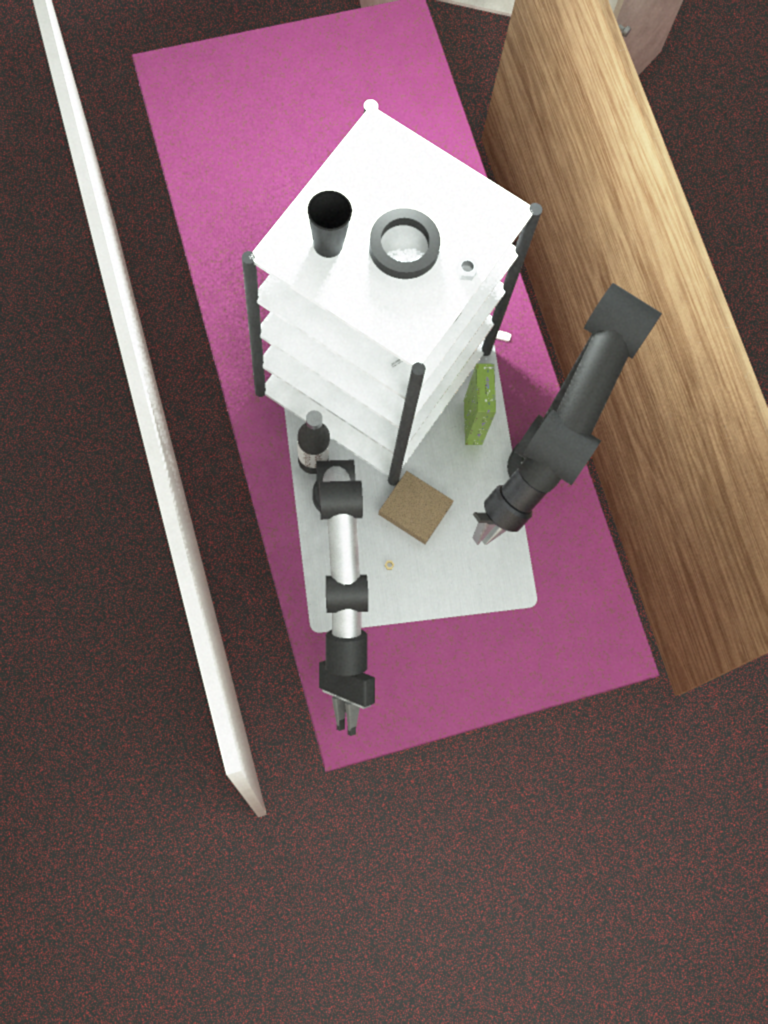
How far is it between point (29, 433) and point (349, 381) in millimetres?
1245

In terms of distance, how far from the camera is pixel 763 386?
3.283 metres

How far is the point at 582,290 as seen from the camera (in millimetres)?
2947

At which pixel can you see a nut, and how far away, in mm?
(467,262), 1950 mm

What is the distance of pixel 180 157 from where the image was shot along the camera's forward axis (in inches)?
102.96

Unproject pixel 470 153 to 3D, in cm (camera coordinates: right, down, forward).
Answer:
(18.4, -76.2, 266.1)

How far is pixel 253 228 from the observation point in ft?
8.464

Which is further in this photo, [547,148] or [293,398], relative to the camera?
[547,148]

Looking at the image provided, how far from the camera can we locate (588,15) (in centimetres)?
249.8

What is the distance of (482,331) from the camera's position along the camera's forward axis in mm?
2383

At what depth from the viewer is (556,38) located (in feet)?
8.856

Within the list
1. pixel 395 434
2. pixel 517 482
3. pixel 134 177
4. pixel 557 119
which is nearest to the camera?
pixel 517 482

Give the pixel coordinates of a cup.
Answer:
[329,216]

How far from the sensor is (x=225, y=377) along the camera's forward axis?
8.150 ft

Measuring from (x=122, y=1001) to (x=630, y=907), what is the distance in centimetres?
116.7

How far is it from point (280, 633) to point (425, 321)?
127.9 centimetres

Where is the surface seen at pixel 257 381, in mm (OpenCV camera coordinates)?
(-242, -250, 2399)

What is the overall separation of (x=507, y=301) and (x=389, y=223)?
0.412m
